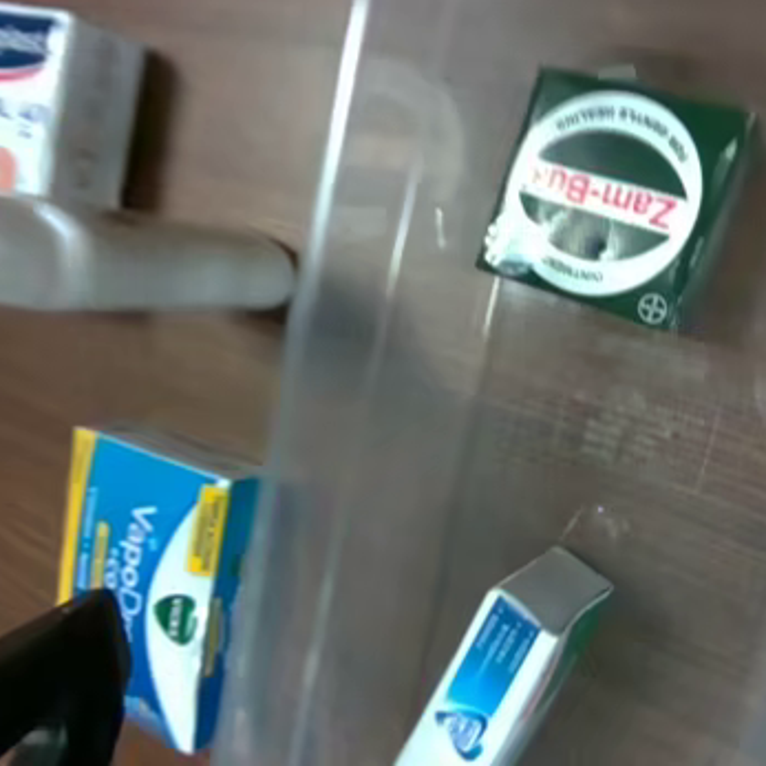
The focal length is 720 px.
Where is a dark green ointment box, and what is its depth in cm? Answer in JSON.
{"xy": [632, 155], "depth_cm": 19.6}
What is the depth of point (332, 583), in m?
0.278
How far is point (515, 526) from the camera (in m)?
0.249
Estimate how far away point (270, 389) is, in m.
0.284
